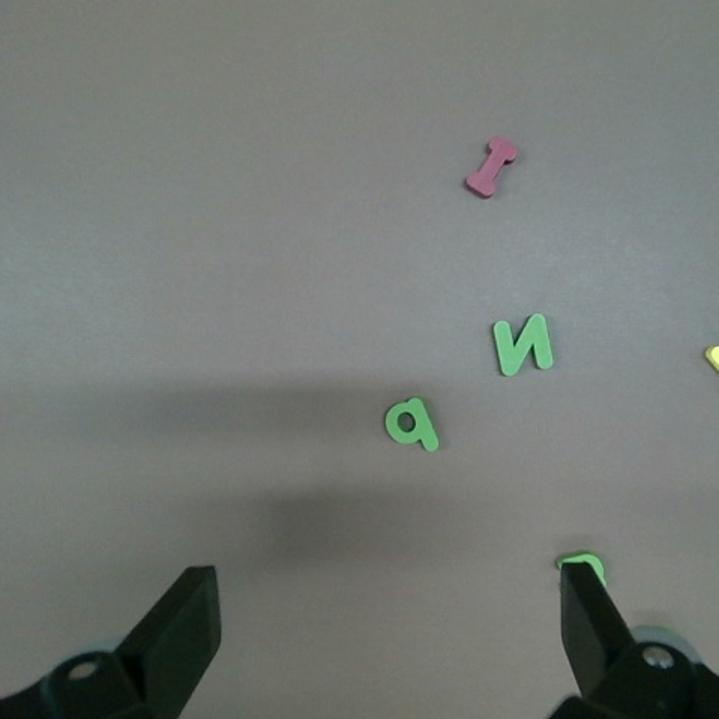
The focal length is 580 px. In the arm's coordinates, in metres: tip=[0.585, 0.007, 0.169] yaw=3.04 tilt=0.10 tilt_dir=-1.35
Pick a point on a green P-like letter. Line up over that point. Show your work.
Green P-like letter: at (421, 433)
Going straight down, the gripper lands at: (417, 457)
Error right in the image ≈ 0.002 m
Error up in the image ≈ 0.015 m
Image right, in the arm's axes = (cos(yaw), sin(yaw)) = (cos(3.04), sin(3.04)) = (-0.995, 0.101)
Image up, in the arm's axes = (-sin(yaw), cos(yaw)) = (-0.101, -0.995)
Move = error right · image right + error up · image up = 0.002 · (-0.995, 0.101) + 0.015 · (-0.101, -0.995) = (-0.004, -0.015) m
Goal = tip + move = (0.585, 0.007) + (-0.004, -0.015) = (0.581, -0.008) m
Length of the move = √((-0.004)² + (-0.015)²) = 0.016 m
Lined up to begin with (within 0.02 m)? 0.016 < 0.02, so yes
